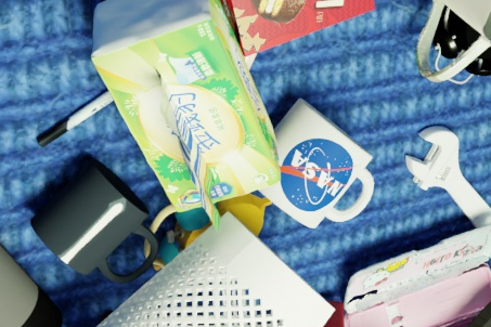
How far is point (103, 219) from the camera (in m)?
0.855
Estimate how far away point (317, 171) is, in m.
0.921
